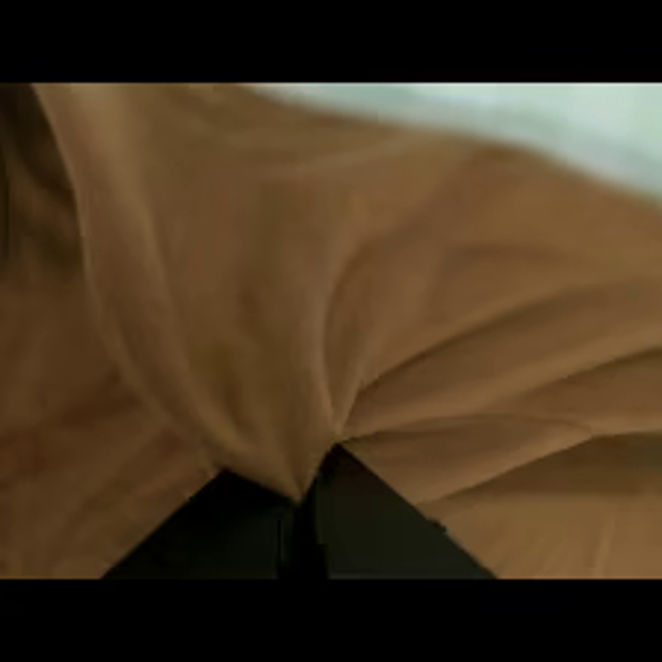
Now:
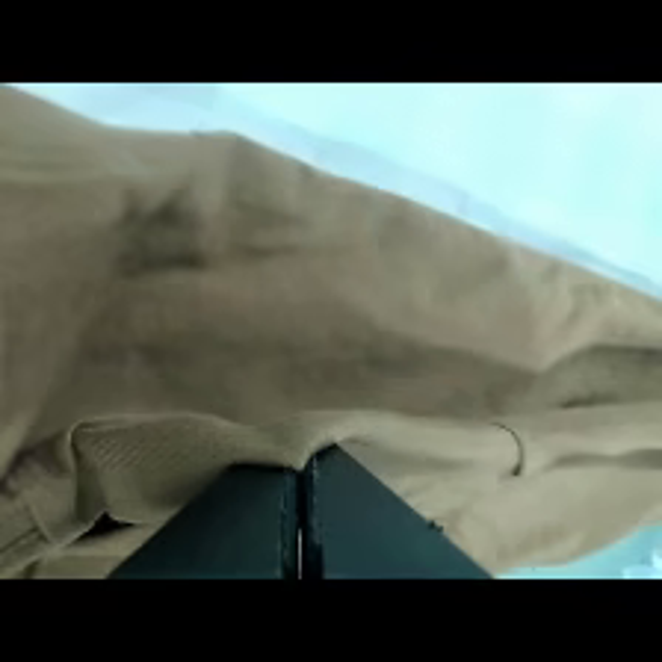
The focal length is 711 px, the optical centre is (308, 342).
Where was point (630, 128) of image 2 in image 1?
out of view
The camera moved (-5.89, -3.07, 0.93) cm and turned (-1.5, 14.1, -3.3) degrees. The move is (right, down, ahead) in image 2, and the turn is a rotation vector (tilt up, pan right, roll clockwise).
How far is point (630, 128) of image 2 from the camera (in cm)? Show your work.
In image 1: out of view, so can't triangulate
Depth by eye ≈ 34.8 cm
